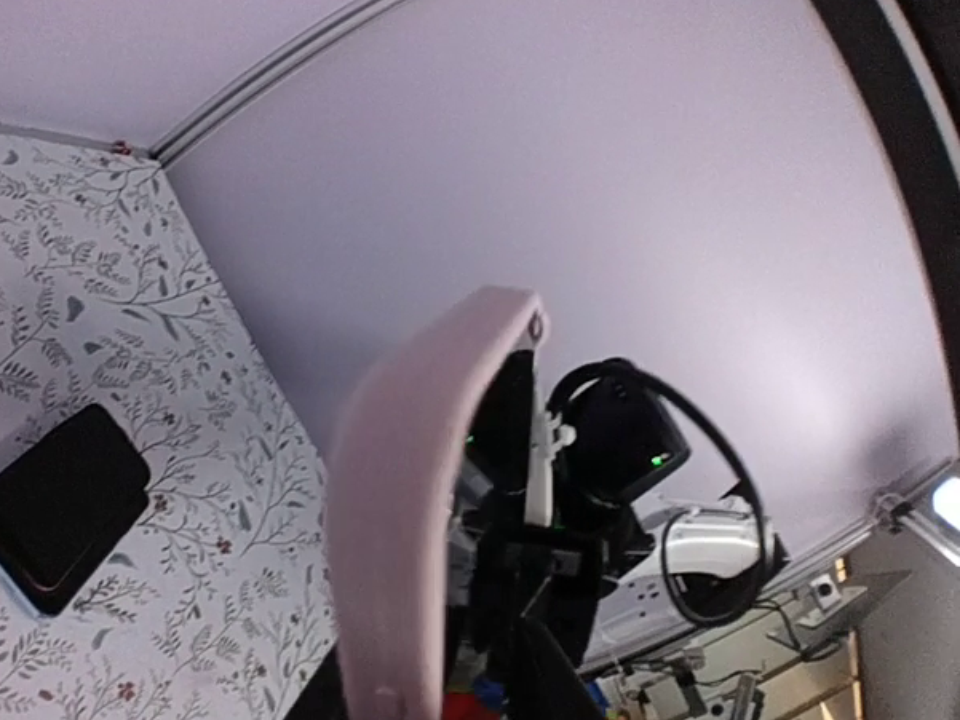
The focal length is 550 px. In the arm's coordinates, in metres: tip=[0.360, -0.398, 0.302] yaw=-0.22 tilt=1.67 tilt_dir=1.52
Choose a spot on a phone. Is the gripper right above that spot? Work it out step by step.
Phone: at (53, 514)
Going straight down, the gripper lands: below the image
Offset right in the image ≈ -0.056 m
Offset up in the image ≈ 0.161 m
Image right, in the arm's axes = (cos(yaw), sin(yaw)) = (cos(-0.22), sin(-0.22)) = (0.976, -0.218)
Image up, in the arm's axes = (-sin(yaw), cos(yaw)) = (0.218, 0.976)
Move = offset right × image right + offset up × image up = -0.056 × (0.976, -0.218) + 0.161 × (0.218, 0.976) = (-0.020, 0.169) m
Target = tip + move = (0.360, -0.398) + (-0.020, 0.169) = (0.340, -0.229) m
Distance to move = √((-0.020)² + 0.169²) = 0.170 m
Lined up (within 0.02 m)? 0.170 ≥ 0.02, so no
